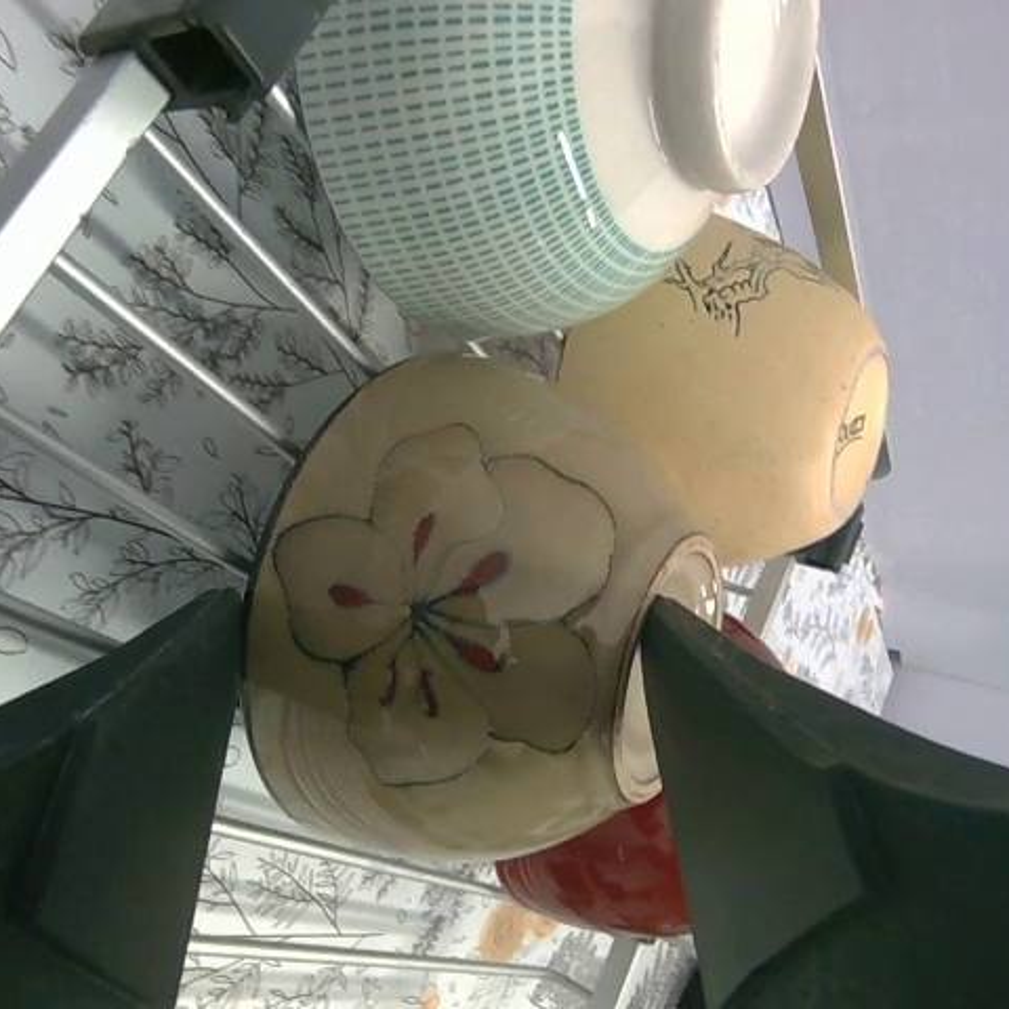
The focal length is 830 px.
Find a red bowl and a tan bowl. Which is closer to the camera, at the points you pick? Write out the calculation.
Red bowl: at (614, 877), depth ≈ 20.6 cm
Tan bowl: at (469, 547), depth ≈ 13.0 cm
Compare the depths: 13.0 < 20.6
Closer to the camera: tan bowl
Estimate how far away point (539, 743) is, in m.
0.129
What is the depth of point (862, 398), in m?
0.195
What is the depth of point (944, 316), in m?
0.478
